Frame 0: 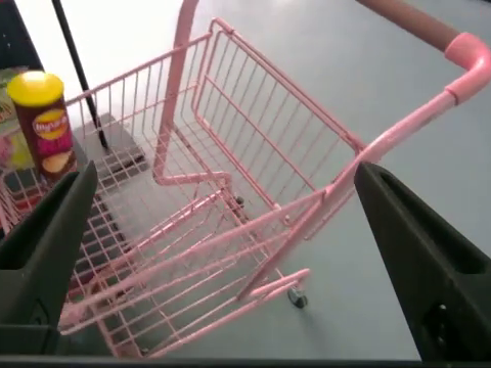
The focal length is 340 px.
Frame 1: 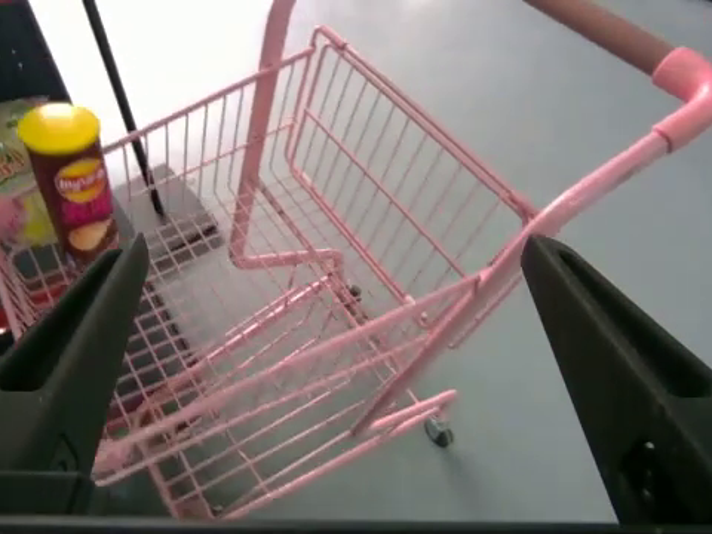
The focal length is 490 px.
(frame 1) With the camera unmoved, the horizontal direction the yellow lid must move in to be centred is right.
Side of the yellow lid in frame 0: left.
